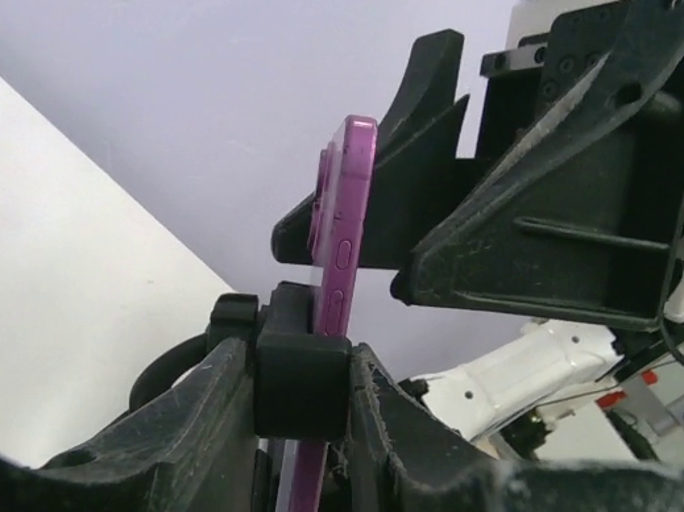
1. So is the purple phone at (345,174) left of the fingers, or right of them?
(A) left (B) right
B
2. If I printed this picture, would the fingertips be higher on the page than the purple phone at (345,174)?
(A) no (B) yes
A
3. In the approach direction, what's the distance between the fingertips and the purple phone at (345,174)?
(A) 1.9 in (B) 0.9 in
B
